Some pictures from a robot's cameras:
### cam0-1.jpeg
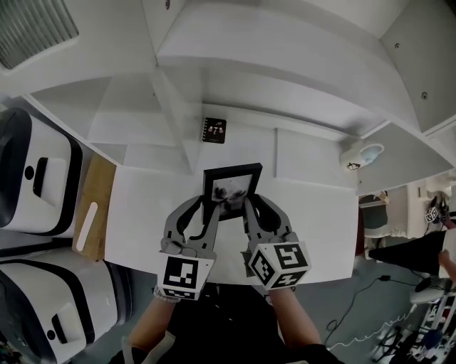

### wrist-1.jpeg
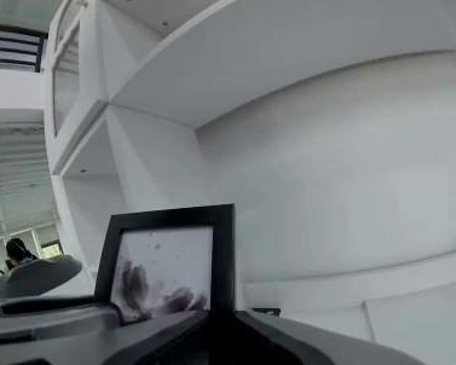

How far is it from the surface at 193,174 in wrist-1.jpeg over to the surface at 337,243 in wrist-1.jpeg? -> 34.8 centimetres
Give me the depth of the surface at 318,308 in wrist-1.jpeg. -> 33.1 centimetres
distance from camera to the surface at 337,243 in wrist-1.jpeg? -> 35.0 centimetres
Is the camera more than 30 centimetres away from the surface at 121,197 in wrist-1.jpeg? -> yes
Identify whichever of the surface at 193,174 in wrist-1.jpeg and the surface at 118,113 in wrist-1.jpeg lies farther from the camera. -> the surface at 193,174 in wrist-1.jpeg
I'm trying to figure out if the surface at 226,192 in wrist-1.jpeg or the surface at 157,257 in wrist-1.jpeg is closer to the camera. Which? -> the surface at 157,257 in wrist-1.jpeg
